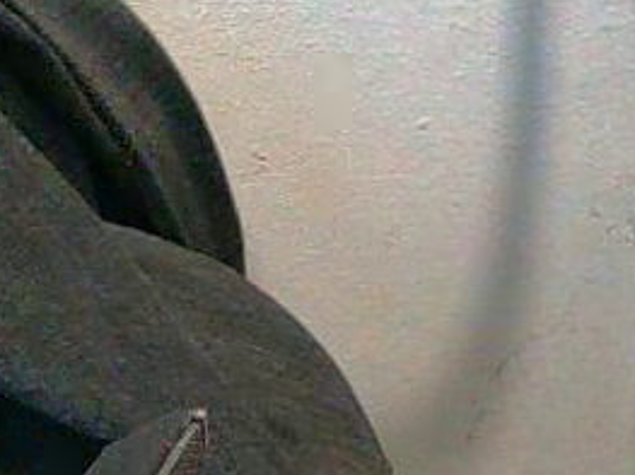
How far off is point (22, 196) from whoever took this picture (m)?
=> Depth: 0.176 metres.
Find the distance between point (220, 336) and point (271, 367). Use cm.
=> roughly 1.6 centimetres
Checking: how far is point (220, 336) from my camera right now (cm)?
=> Its depth is about 21.9 centimetres.
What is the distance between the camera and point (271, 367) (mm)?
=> About 228 millimetres.
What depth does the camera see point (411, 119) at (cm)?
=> Approximately 59.9 centimetres.
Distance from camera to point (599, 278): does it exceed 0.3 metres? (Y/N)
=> Y
